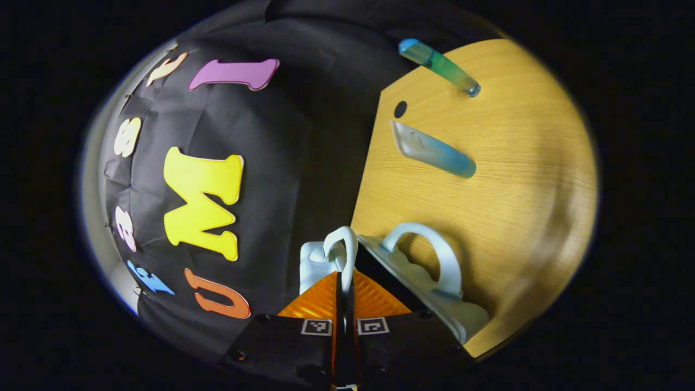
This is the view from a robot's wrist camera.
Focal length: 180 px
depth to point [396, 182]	13.9 inches
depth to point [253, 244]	16.8 inches
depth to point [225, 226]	15.8 inches
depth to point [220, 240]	15.8 inches
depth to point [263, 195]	16.4 inches
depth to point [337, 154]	18.0 inches
